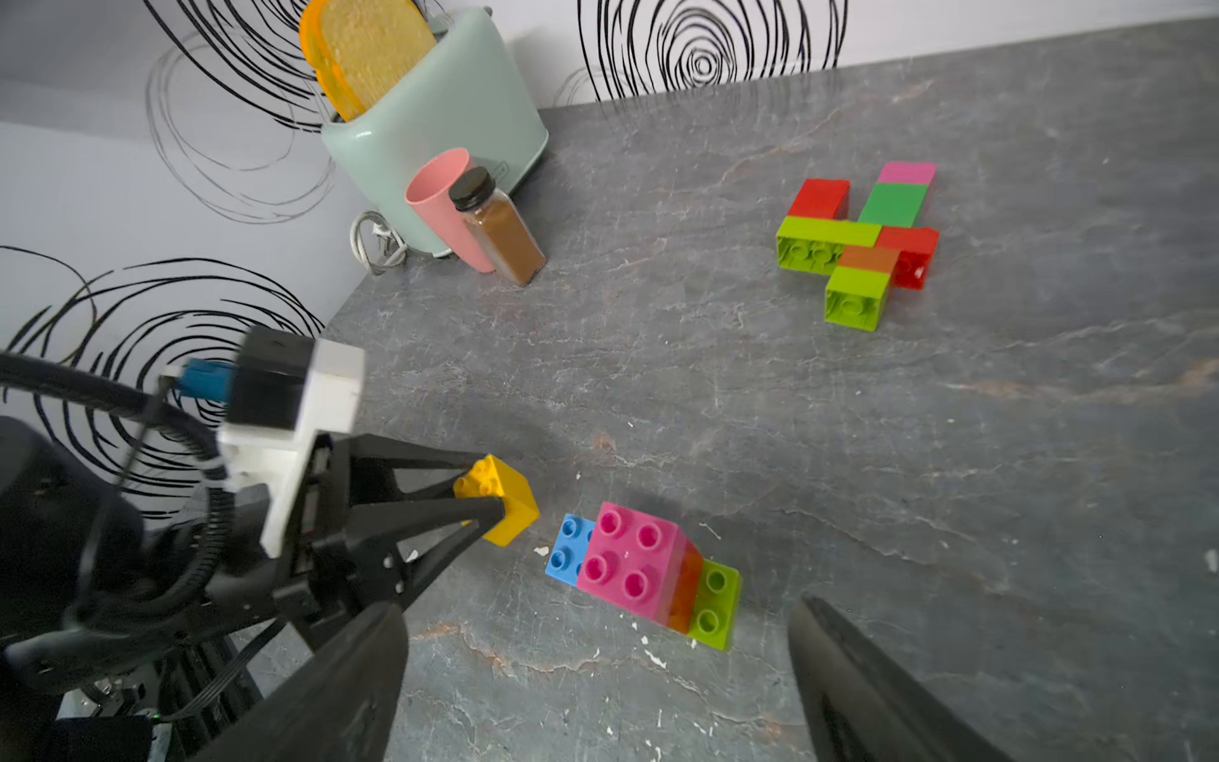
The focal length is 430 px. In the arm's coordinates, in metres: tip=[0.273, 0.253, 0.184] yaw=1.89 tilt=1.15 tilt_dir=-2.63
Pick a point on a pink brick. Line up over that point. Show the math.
Pink brick: at (630, 561)
Where the gripper would land: (730, 679)
Gap right in the picture ≈ -0.012 m
Gap up in the picture ≈ 0.027 m
Picture right, in the arm's axes = (cos(yaw), sin(yaw)) = (cos(1.89), sin(1.89)) = (-0.314, 0.949)
Picture up, in the arm's axes = (-sin(yaw), cos(yaw)) = (-0.949, -0.314)
Move = gap right · picture right + gap up · picture up = -0.012 · (-0.314, 0.949) + 0.027 · (-0.949, -0.314) = (-0.022, -0.020) m
Target = tip + move = (0.273, 0.253) + (-0.022, -0.020) = (0.251, 0.233) m
Length of the move = √((-0.022)² + (-0.020)²) = 0.030 m
Lined up before the move (within 0.02 m)? 0.030 ≥ 0.02, so no
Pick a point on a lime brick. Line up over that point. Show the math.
Lime brick: at (715, 601)
Where the gripper would land: (730, 679)
Gap right in the picture ≈ 0.007 m (measured in the arm's xy plane; from this camera angle, the point appears left of the landing spot)
Gap up in the picture ≈ 0.024 m
Picture right, in the arm's axes = (cos(yaw), sin(yaw)) = (cos(1.89), sin(1.89)) = (-0.314, 0.949)
Picture up, in the arm's axes = (-sin(yaw), cos(yaw)) = (-0.949, -0.314)
Move = gap right · picture right + gap up · picture up = 0.007 · (-0.314, 0.949) + 0.024 · (-0.949, -0.314) = (-0.025, -0.001) m
Target = tip + move = (0.273, 0.253) + (-0.025, -0.001) = (0.248, 0.252) m
Length of the move = √((-0.025)² + (-0.001)²) = 0.025 m
Lined up before the move (within 0.02 m)? 0.025 ≥ 0.02, so no
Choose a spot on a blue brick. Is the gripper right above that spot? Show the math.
Blue brick: at (569, 548)
Where the gripper would land: (730, 679)
Gap right in the picture ≈ -0.065 m
Gap up in the picture ≈ 0.052 m
Picture right, in the arm's axes = (cos(yaw), sin(yaw)) = (cos(1.89), sin(1.89)) = (-0.314, 0.949)
Picture up, in the arm's axes = (-sin(yaw), cos(yaw)) = (-0.949, -0.314)
Move = gap right · picture right + gap up · picture up = -0.065 · (-0.314, 0.949) + 0.052 · (-0.949, -0.314) = (-0.029, -0.078) m
Target = tip + move = (0.273, 0.253) + (-0.029, -0.078) = (0.244, 0.175) m
Length of the move = √((-0.029)² + (-0.078)²) = 0.083 m
Lined up (within 0.02 m)? 0.083 ≥ 0.02, so no
